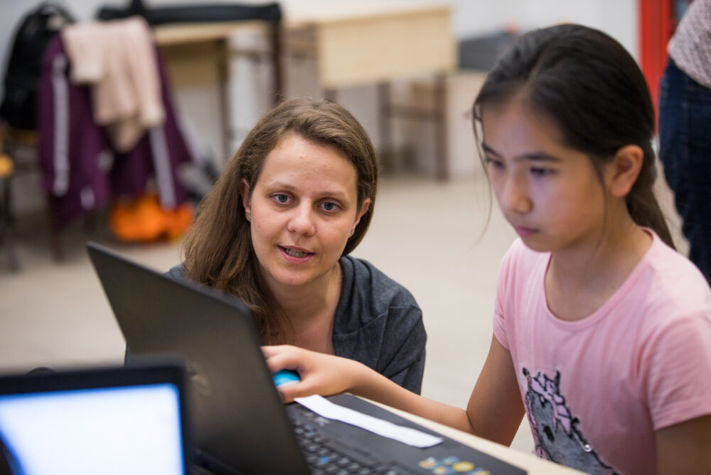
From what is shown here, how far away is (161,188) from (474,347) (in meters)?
1.69

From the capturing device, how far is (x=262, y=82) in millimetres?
4957

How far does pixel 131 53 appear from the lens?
3.68 metres

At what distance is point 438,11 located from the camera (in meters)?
4.57

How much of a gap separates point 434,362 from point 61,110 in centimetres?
191

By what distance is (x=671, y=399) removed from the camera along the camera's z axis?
0.91m

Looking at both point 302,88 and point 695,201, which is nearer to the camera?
point 695,201

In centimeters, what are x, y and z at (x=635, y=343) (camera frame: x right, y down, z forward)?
(29, 11, 95)

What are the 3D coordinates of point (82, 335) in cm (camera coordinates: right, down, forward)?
(-92, 33, 303)

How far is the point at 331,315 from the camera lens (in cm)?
138

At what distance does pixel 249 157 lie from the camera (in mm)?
1342

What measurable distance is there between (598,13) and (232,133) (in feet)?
7.33

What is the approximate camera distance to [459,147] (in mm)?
5031

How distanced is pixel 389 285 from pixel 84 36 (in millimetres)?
2621

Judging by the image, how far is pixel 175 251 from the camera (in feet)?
12.7

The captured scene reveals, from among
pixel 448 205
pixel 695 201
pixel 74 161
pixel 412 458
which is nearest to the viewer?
pixel 412 458

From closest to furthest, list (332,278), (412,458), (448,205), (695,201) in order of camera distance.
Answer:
1. (412,458)
2. (332,278)
3. (695,201)
4. (448,205)

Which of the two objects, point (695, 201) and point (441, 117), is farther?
point (441, 117)

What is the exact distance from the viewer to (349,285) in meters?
1.40

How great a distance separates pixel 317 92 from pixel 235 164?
350 cm

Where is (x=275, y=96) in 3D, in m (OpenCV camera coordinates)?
(-0.15, -0.26, 1.68)

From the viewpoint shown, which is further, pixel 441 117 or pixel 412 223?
pixel 441 117

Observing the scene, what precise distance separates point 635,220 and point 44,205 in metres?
3.96
